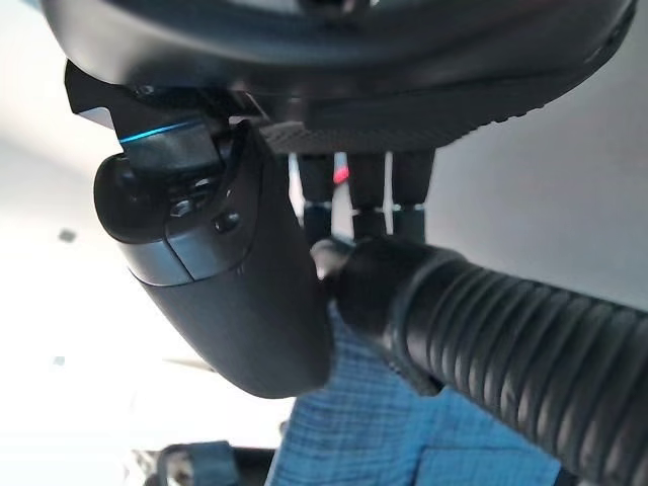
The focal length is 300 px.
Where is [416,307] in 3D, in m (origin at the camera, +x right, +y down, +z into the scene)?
(0.024, 0.014, 0.078)

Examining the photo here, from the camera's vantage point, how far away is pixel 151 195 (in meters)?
0.066

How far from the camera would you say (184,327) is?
77 mm

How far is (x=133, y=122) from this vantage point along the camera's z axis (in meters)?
0.061

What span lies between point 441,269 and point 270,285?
0.044 metres

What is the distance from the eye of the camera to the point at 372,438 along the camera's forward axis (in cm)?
15.3

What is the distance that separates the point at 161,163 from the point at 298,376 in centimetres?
6.9

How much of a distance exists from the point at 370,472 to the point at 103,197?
16.9cm

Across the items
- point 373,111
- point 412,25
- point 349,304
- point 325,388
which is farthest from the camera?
point 325,388

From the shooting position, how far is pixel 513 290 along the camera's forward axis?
64 millimetres

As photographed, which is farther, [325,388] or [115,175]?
[325,388]

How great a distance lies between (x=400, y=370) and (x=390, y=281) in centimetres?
2.4

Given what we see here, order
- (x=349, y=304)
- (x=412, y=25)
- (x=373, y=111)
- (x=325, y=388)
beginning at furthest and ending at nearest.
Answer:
(x=325, y=388) > (x=349, y=304) > (x=373, y=111) > (x=412, y=25)

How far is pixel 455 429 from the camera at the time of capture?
7.24 inches

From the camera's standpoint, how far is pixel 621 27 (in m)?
0.054

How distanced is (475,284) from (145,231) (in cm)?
7.2

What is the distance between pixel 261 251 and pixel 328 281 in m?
0.044

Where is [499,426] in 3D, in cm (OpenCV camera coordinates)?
(11.1, 10.8, 19.1)

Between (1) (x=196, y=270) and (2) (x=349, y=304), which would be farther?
(2) (x=349, y=304)

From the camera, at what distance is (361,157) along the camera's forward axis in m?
0.134

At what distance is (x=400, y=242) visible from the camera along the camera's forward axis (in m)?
0.095

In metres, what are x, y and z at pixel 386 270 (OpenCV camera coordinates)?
(0.018, 0.005, 0.088)
